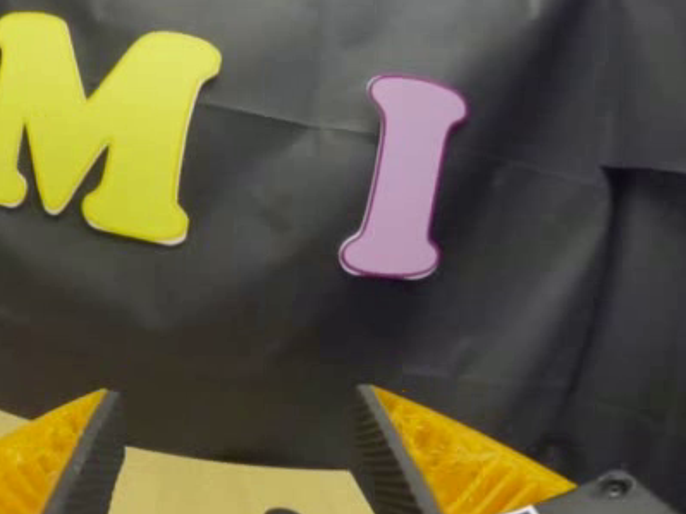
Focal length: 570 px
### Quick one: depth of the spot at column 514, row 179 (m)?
0.911 meters.

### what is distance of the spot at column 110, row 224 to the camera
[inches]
29.1 inches.

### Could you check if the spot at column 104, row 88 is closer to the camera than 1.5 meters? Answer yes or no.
Yes.

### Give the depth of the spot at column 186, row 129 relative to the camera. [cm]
75.1 centimeters.

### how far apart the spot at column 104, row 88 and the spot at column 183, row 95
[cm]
11.4 centimeters.

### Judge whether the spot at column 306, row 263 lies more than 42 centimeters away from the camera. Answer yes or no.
Yes.

